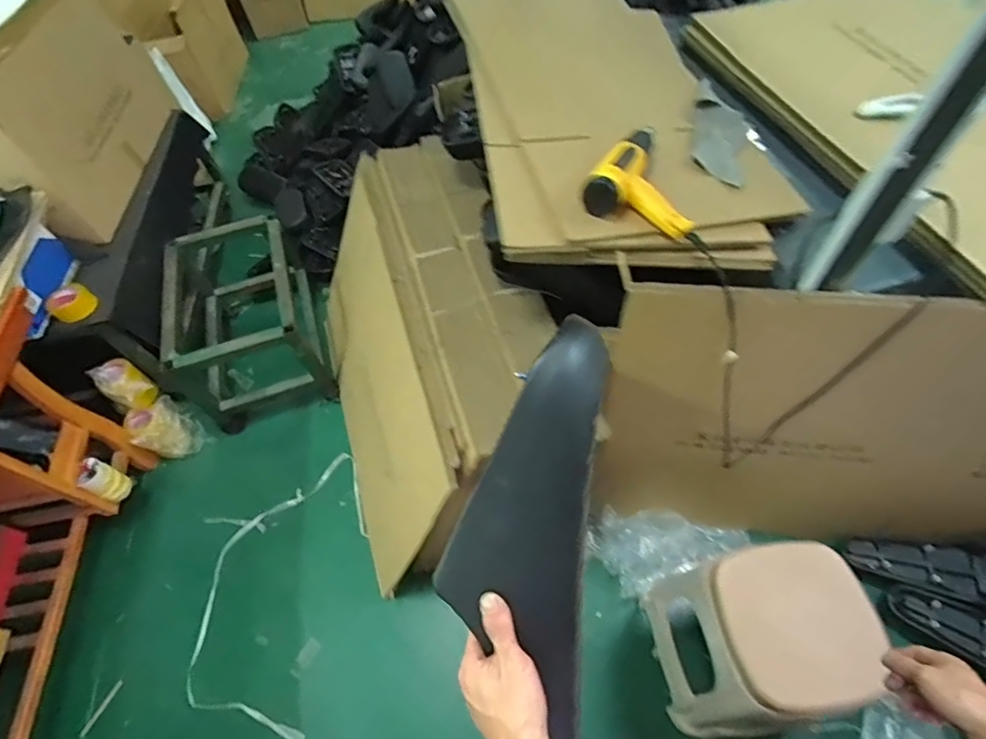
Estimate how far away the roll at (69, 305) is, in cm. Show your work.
Opposite edges: (51, 316), (90, 290)
Physical span ~ 13.6 cm
Span in the image = sqrt((90 - 51)**2 + (316 - 290)**2) = 47 px
Focal length ~ 500 px
Depth = focal length * physical span / span in the image = 500 * 13.6 / 47 = 144.7 cm
